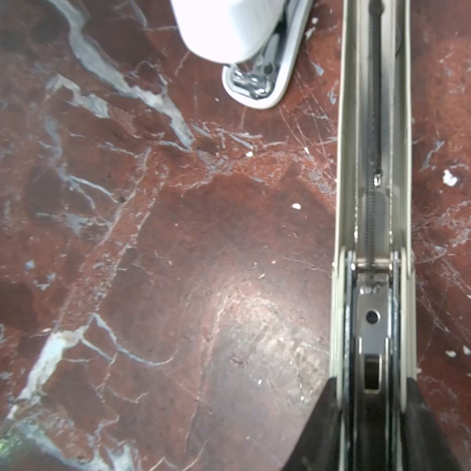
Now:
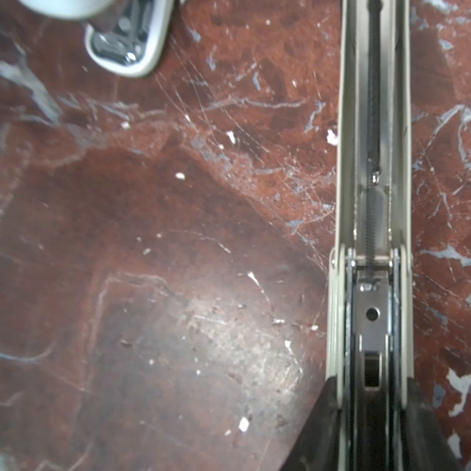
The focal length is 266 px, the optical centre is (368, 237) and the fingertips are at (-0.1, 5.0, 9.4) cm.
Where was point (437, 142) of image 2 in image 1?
out of view
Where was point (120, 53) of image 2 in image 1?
[252, 87]
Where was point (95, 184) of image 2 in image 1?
[219, 209]
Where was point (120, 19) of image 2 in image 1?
[257, 56]
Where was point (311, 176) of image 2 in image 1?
[425, 216]
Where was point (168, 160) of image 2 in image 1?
[286, 190]
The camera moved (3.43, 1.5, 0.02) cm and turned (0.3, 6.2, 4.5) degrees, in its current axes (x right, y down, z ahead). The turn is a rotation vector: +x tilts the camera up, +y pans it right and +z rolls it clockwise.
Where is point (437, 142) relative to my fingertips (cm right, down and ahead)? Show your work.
In image 1: out of view, so can't triangulate
Depth ≈ 11.2 cm
Right of the camera ≈ 2.9 cm
Down from the camera ≈ -3.8 cm
From the fingertips = (right, down, depth) - fingertips = (2.9, -3.8, 11.2) - (-0.1, 5.0, 9.4) = (3.0, -8.8, 1.8) cm
Between the fingers? no
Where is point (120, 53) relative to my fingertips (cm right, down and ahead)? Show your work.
In image 1: (252, 87)
Lens distortion: small
With the camera's turn undone = (252, 87) rotated by (-0.3, -6.2, -4.5) degrees = (204, 91)
Disparity in x = 204 - 120 = 84 px
Pixels from centre = 204 - 368 = -164 px
Depth = (focal length * move right - pixels from centre * move ahead) / disparity = (266 * 3.43 - (-164) * 0.02) / 84 = (912.38 - (-3.28)) / 84 = 915.66 / 84 = 10.9 cm
Right of the camera ≈ -10.1 cm
Down from the camera ≈ -7.1 cm
From the fingertips = (right, down, depth) - fingertips = (-10.1, -7.1, 10.9) - (-0.1, 5.0, 9.4) = (-10.0, -12.1, 1.5) cm
Between the fingers? no
